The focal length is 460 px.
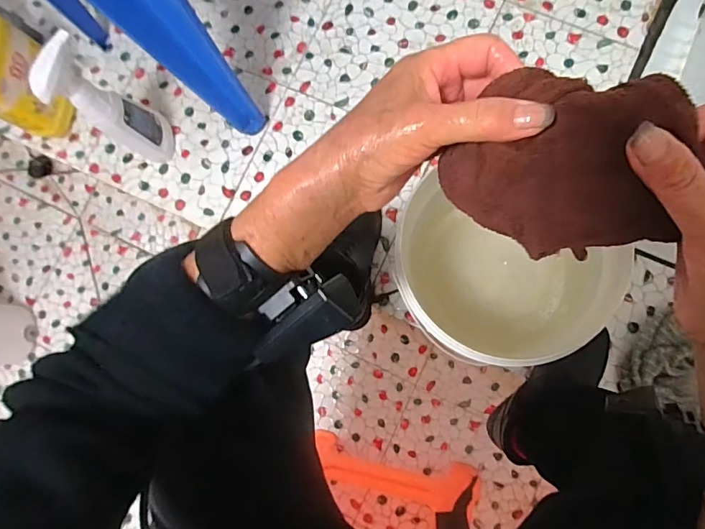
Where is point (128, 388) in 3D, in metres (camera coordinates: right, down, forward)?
(-0.119, 0.067, 0.260)

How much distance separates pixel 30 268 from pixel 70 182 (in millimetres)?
226

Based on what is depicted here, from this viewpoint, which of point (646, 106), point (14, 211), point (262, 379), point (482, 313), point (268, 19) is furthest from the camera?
point (14, 211)

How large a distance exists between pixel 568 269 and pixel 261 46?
2.260 feet

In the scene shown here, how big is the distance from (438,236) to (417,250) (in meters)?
0.041

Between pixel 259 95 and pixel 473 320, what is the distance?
565mm

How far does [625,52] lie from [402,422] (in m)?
0.820

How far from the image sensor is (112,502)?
26.1cm

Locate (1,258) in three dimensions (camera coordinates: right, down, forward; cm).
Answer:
(-85.3, -1.5, 122.0)

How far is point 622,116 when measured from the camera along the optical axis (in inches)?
7.74

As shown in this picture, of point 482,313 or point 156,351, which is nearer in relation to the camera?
point 156,351

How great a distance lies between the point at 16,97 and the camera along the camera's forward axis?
0.830m

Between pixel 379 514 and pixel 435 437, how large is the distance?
195mm

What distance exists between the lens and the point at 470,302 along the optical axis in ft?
2.363

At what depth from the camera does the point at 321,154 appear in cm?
23.5

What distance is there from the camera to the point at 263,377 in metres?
0.342

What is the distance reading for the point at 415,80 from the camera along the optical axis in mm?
228

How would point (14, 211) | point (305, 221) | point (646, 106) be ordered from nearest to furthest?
point (646, 106), point (305, 221), point (14, 211)

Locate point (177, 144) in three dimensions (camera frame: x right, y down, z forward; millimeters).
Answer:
(-323, -226, 899)

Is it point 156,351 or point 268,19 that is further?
point 268,19

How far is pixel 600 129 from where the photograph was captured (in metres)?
0.202

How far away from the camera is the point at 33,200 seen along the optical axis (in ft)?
4.031

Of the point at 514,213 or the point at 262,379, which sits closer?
the point at 514,213
